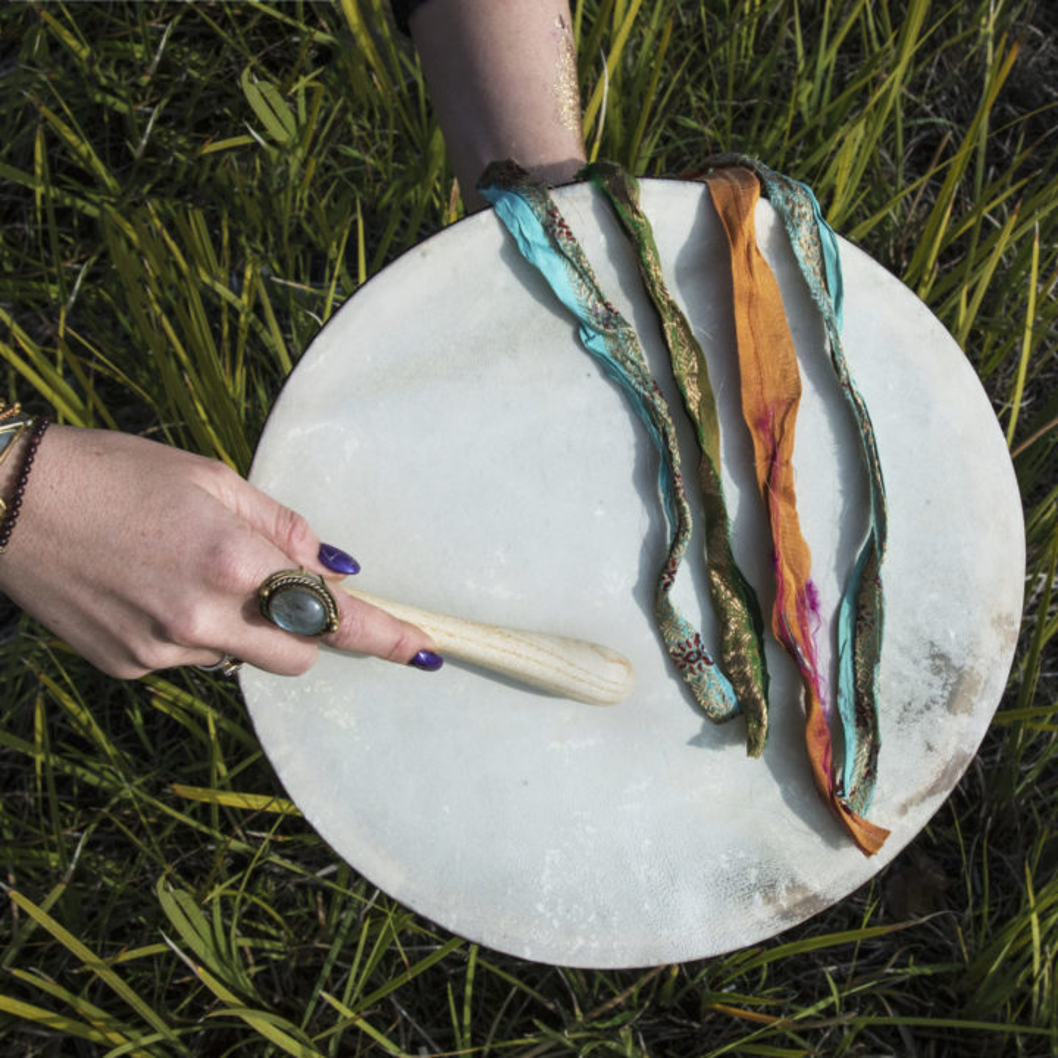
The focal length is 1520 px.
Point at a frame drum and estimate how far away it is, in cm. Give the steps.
Pixel: (582, 557)
Edge pixels: (465, 933), (782, 234)
Apparent span = √((782 − 465)² + (933 − 234)²) = 768 px
Physical span ≈ 35.1 cm
Depth = focal length × physical span / apparent span = 1520 × 35.1 / 768 = 69.5 cm
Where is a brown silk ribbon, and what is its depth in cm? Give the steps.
Pixel: (776, 468)
Edge pixels: (729, 168), (864, 850)
Apparent span = √((864 − 729)² + (850 − 168)²) = 695 px
Physical span ≈ 31.5 cm
Depth = focal length × physical span / apparent span = 1520 × 31.5 / 695 = 68.9 cm
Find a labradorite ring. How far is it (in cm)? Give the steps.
Pixel: (299, 603)
Edge pixels: (262, 584), (337, 622)
Apparent span = √((337 − 262)² + (622 − 584)²) = 84 px
Physical span ≈ 3.4 cm
Depth = focal length × physical span / apparent span = 1520 × 3.4 / 84 = 61.5 cm
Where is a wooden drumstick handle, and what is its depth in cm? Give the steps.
Pixel: (522, 653)
Edge pixels: (346, 588), (634, 685)
Apparent span = √((634 − 346)² + (685 − 588)²) = 304 px
Physical span ≈ 13.3 cm
Depth = focal length × physical span / apparent span = 1520 × 13.3 / 304 = 66.5 cm
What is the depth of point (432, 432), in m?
0.695
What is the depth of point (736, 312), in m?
0.690
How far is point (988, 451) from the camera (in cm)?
71.8
